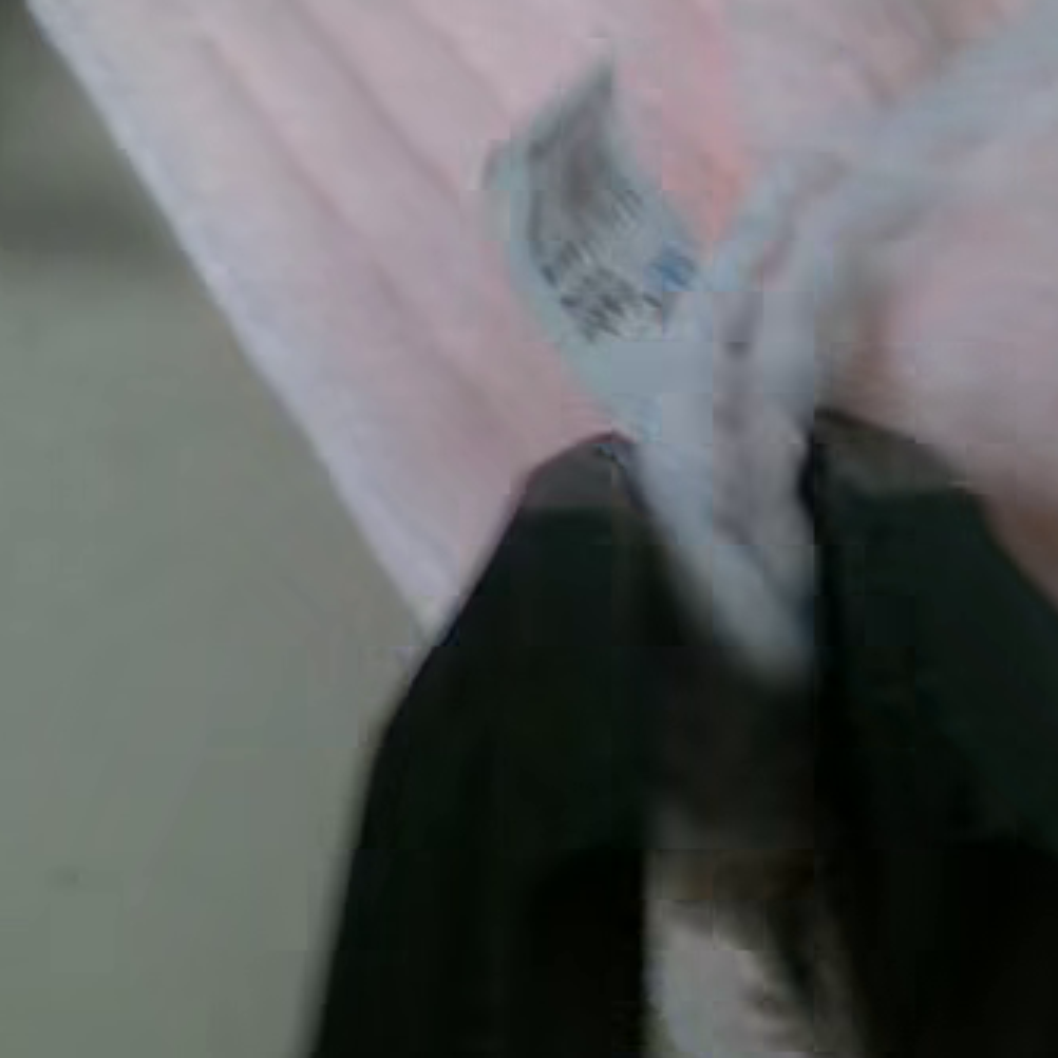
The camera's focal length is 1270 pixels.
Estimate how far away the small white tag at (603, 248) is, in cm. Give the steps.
Real span ≈ 1.5 cm
Edge pixels: (522, 288), (676, 214)
Apparent span = √((676 - 522)² + (288 - 214)²) = 171 px
Depth = focal length × real span / apparent span = 1270 × 1.5 / 171 = 11.1 cm
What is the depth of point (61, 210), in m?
0.158
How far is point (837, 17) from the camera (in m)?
0.110
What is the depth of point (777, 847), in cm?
7.4
